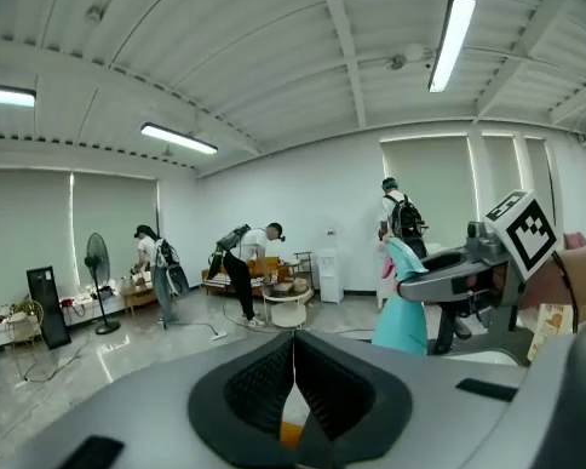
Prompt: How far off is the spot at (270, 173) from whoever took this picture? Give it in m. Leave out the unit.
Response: 3.48

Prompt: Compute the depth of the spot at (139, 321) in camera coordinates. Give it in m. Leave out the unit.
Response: 2.10

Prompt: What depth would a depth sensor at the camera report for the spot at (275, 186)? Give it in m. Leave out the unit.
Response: 3.45

